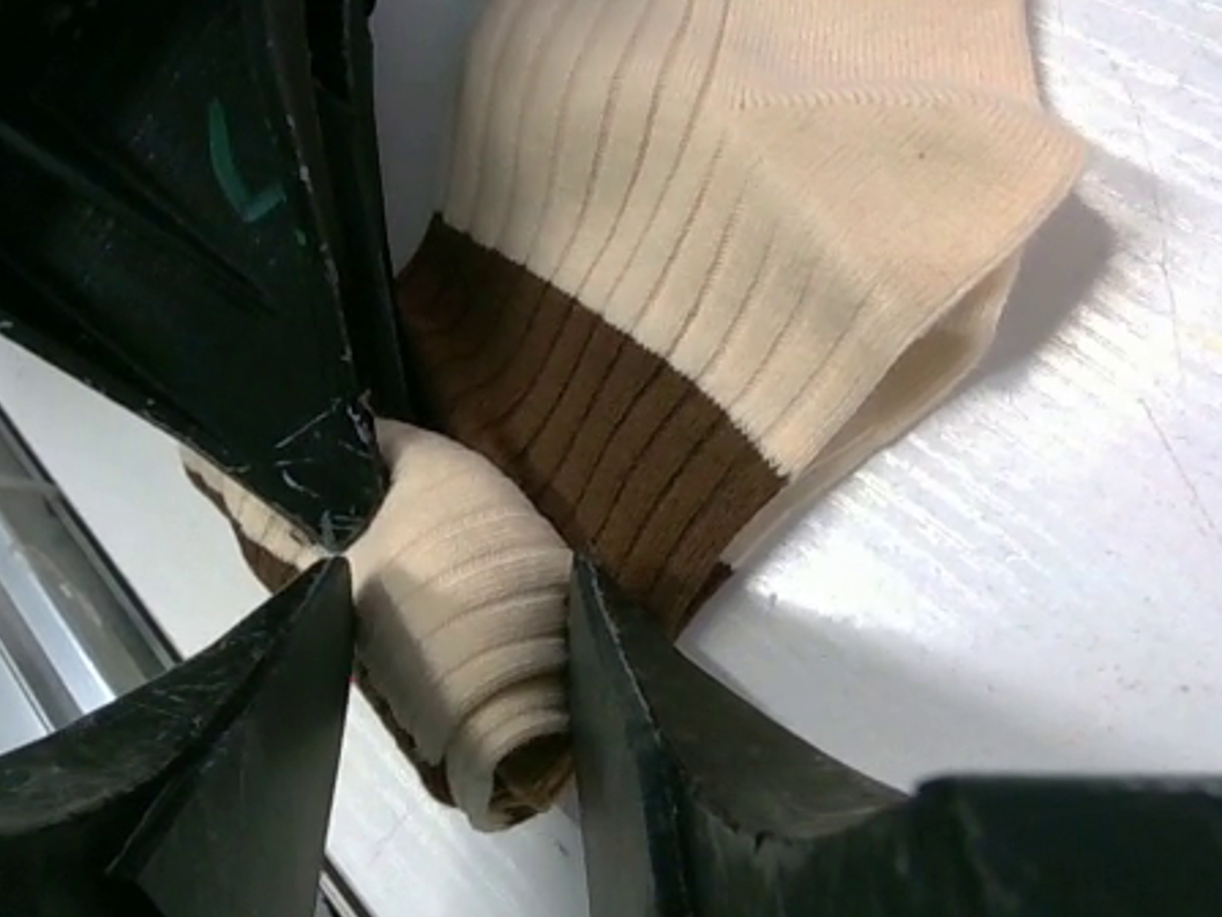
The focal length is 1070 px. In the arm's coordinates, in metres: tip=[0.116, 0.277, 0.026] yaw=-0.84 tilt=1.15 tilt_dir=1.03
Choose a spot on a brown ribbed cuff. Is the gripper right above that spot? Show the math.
Brown ribbed cuff: at (615, 443)
Going straight down, the gripper lands at: (455, 590)
Error right in the picture ~ 0.017 m
Error up in the picture ~ 0.021 m
Picture right, in the arm's axes = (cos(yaw), sin(yaw)) = (cos(-0.84), sin(-0.84)) = (0.667, -0.745)
Picture up, in the arm's axes = (-sin(yaw), cos(yaw)) = (0.745, 0.667)
Move = error right * picture right + error up * picture up = 0.017 * (0.667, -0.745) + 0.021 * (0.745, 0.667) = (0.027, 0.001) m
Target = tip + move = (0.116, 0.277) + (0.027, 0.001) = (0.143, 0.278) m
Length of the move = sqrt(0.027**2 + 0.001**2) = 0.027 m
Lined up (within 0.02 m)? 0.027 >= 0.02, so no
